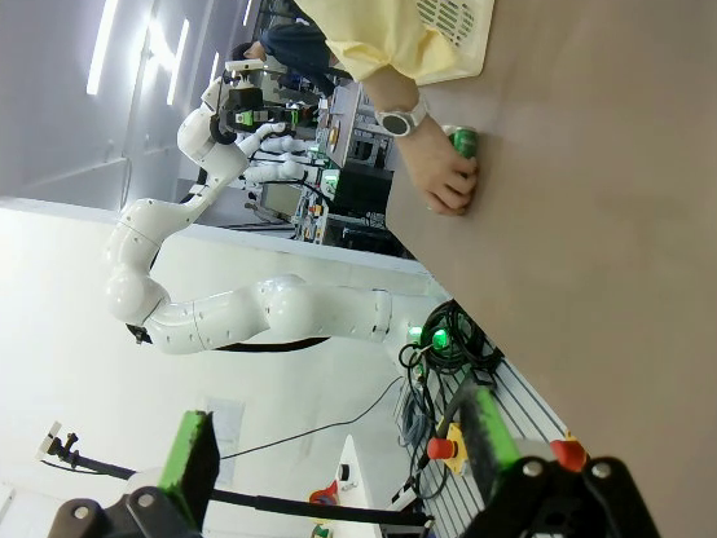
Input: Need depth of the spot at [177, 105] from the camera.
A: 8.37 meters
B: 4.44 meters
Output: B
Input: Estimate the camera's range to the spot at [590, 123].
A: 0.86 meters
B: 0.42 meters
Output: B
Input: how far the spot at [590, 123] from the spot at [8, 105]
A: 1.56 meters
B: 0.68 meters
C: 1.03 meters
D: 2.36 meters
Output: D
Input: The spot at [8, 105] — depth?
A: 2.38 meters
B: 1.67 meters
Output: B
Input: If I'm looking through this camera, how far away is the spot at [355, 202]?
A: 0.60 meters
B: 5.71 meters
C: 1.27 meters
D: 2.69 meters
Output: D
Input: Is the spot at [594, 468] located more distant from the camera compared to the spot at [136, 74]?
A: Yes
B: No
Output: B
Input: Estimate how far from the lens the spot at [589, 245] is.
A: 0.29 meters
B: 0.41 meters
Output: B
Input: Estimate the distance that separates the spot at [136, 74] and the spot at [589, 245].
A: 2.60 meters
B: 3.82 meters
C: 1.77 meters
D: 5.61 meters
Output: B
